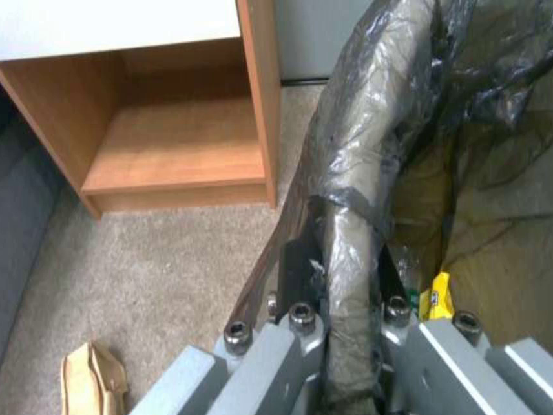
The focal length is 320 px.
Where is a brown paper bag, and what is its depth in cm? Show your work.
Location: (92, 395)
Edges: (62, 403), (125, 403)
Size in pixels = 125 − 62 = 63 px
Physical size ≈ 8.9 cm
Distance from the camera = focal length × physical size / size in pixels = 320 × 8.9 / 63 = 45.2 cm
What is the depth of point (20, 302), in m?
0.585
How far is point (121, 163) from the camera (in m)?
0.646
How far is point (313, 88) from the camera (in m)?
0.810
